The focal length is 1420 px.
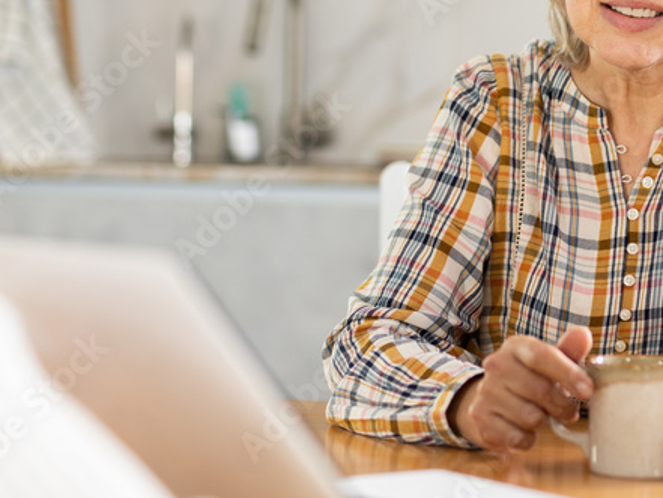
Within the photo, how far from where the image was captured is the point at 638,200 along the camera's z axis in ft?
4.74

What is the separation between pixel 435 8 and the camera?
3435 millimetres

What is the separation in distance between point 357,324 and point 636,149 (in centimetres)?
37

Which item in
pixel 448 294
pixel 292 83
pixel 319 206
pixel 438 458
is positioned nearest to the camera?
pixel 438 458

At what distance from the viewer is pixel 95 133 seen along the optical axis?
3.62 metres

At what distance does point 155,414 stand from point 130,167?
2614 millimetres

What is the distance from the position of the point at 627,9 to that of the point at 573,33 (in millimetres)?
145

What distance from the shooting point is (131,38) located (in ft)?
12.0

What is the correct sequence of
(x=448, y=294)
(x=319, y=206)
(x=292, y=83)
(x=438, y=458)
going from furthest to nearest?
(x=292, y=83) → (x=319, y=206) → (x=448, y=294) → (x=438, y=458)

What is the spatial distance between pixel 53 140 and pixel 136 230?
40 centimetres

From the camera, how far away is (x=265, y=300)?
299cm

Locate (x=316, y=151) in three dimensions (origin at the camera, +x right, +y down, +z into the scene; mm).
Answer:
(-37, -241, 3502)

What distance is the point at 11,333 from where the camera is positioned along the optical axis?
43cm

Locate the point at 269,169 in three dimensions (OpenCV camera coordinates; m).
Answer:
(-0.13, -0.17, 2.97)

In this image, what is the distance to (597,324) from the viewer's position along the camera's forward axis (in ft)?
4.71

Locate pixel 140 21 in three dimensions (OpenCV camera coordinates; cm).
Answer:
(-49, -58, 365)

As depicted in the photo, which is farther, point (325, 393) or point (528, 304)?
point (325, 393)

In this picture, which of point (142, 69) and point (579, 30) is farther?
point (142, 69)

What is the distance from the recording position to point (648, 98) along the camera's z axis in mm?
1489

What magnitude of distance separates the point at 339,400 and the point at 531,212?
0.35m

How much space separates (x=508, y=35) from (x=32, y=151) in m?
1.15

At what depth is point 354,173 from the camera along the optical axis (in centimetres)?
293

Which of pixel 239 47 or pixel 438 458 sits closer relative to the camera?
pixel 438 458
